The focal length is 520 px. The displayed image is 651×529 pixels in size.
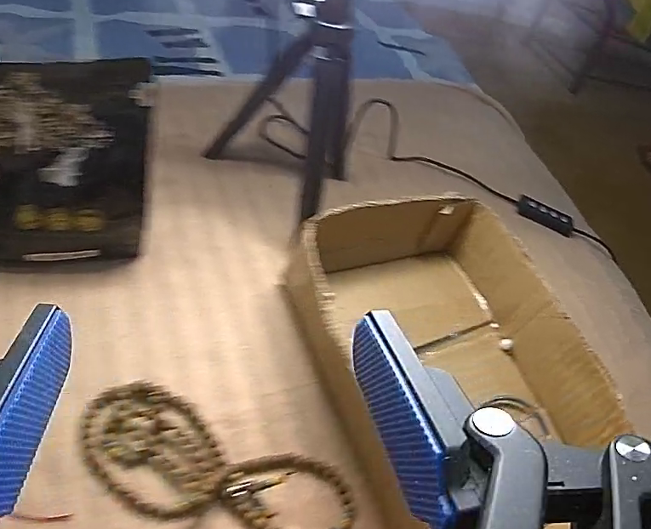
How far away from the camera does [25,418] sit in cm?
8.0

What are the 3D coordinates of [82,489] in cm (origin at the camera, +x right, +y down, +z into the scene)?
(-12.1, 12.6, 24.2)

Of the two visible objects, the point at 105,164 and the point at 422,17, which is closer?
the point at 105,164

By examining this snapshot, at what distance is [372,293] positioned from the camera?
0.387 metres

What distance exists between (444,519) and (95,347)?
0.274 metres

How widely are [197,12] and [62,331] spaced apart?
2.107 ft

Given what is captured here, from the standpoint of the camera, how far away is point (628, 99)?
6.298ft

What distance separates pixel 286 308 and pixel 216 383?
7.8 centimetres

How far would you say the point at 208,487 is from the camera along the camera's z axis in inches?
10.34

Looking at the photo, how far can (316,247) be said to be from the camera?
358 mm

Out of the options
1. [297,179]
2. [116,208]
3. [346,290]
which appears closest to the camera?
[116,208]

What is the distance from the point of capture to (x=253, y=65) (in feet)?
1.873

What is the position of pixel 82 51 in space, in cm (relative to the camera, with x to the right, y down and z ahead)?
(-26.2, -23.2, 49.4)

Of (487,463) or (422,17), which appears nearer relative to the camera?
(487,463)

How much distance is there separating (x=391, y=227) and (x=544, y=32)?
204.0 centimetres

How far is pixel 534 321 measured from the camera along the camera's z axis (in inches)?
14.84

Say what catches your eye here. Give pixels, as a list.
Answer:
- brown bead string [207, 458]

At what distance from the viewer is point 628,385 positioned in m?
0.419
